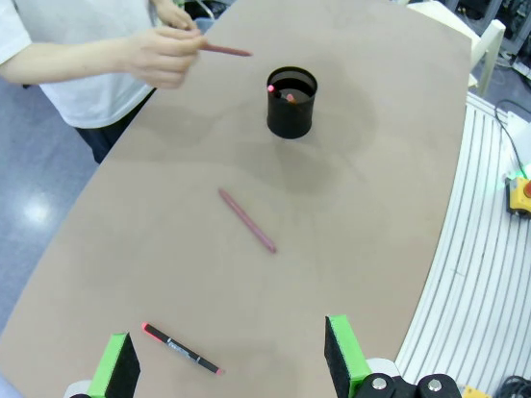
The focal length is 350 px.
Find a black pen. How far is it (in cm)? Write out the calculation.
Position in the image: (182, 349)
Edge pixels: (142, 325), (219, 373)
Span in the image = sqrt((219 - 142)^2 + (373 - 325)^2) = 91 px
Physical span: about 13.8 cm
Distance from the camera = focal length * physical span / span in the image = 350 * 13.8 / 91 = 53.1 cm
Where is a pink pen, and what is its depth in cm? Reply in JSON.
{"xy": [247, 219], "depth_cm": 55.7}
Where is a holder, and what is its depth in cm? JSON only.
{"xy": [290, 100], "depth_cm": 55.7}
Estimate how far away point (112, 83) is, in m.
0.718
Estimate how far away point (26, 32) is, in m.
0.475
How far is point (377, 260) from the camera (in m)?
0.515
